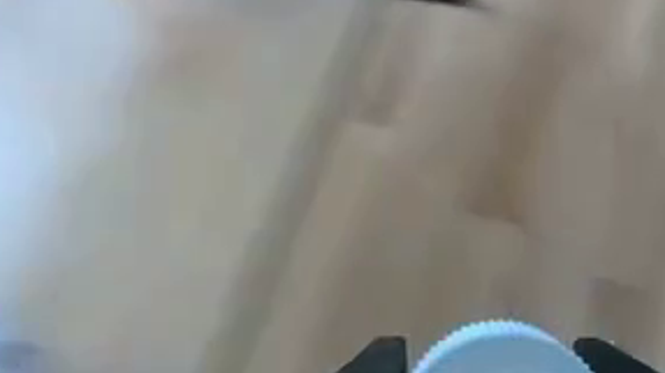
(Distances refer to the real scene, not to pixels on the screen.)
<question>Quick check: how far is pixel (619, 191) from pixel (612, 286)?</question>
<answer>It's about 2.3 in.</answer>
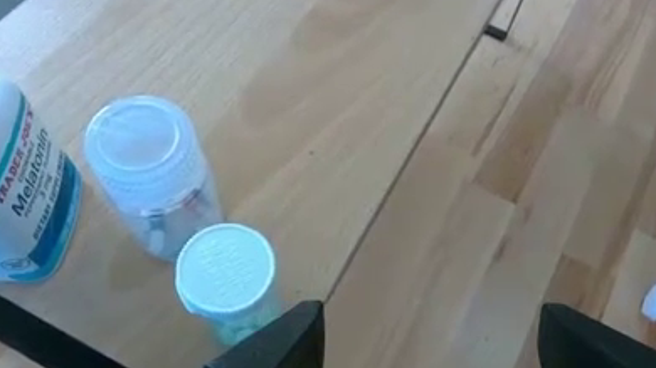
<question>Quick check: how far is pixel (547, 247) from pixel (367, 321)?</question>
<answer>It's about 5.7 in.</answer>
